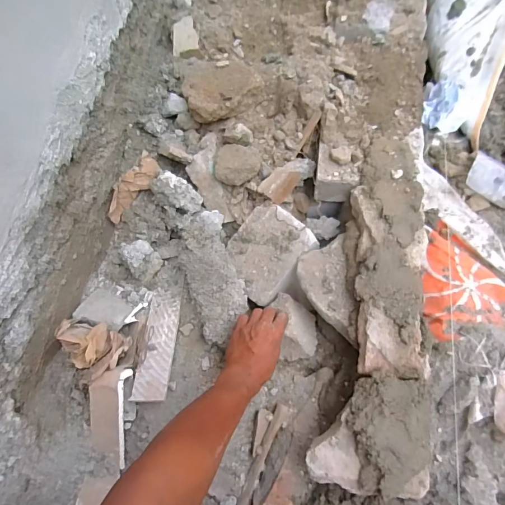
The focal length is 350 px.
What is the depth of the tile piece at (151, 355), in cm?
60.4
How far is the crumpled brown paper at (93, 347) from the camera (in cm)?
55.2
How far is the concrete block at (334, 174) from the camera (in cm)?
68.4
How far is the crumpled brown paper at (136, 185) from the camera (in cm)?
67.6
